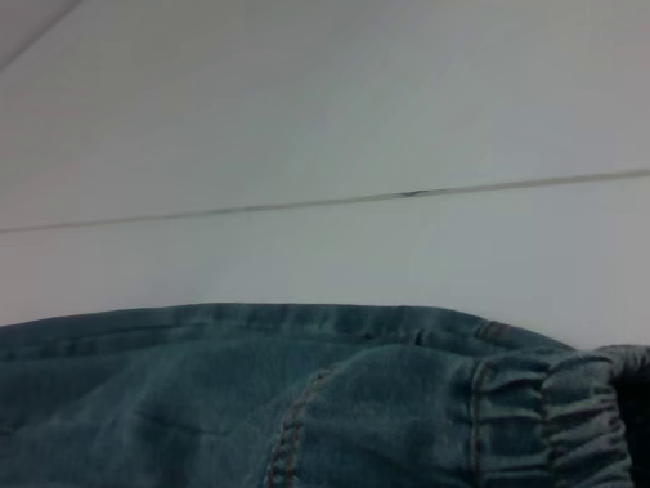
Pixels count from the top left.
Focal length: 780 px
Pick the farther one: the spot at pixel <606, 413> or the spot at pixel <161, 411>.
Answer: The spot at pixel <161, 411>
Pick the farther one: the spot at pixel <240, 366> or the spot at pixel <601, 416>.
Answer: The spot at pixel <240, 366>
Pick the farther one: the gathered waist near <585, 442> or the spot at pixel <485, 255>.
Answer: The spot at pixel <485, 255>
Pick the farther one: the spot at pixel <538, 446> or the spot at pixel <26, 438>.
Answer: The spot at pixel <26, 438>
